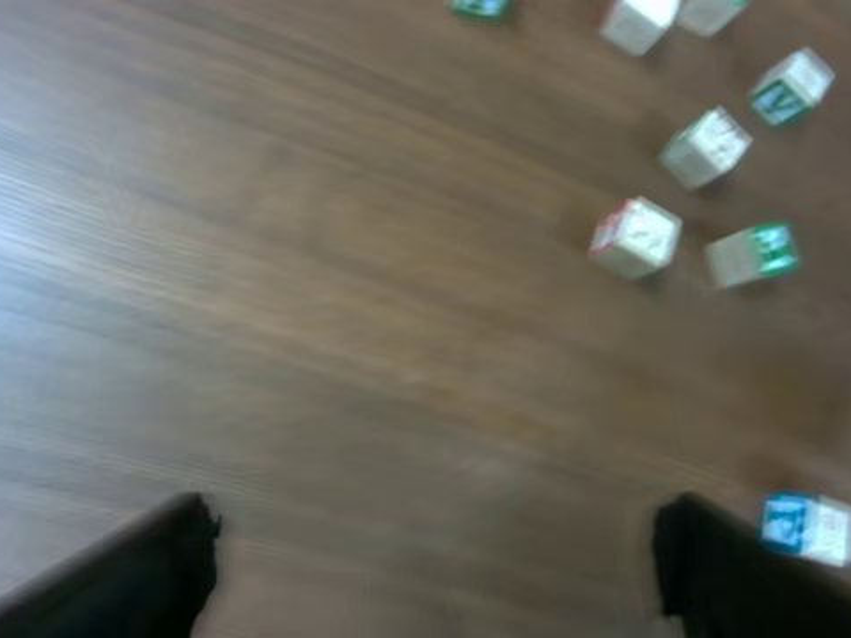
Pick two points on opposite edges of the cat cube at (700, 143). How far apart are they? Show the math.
True size ≈ 3.5 cm
Edge pixels: (686, 128), (726, 171)
Size in the image = sqrt((726 - 686)^2 + (171 - 128)^2) = 59 px
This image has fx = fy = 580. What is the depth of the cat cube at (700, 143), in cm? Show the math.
Distance = focal length * true size / size in the image = 580 * 3.5 / 59 = 34.4 cm
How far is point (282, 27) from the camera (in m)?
0.307
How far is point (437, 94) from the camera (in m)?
0.326
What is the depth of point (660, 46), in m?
0.385
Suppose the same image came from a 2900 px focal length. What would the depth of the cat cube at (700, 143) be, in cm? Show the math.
Distance = focal length * true size / size in the image = 2900 * 3.5 / 59 = 172.0 cm
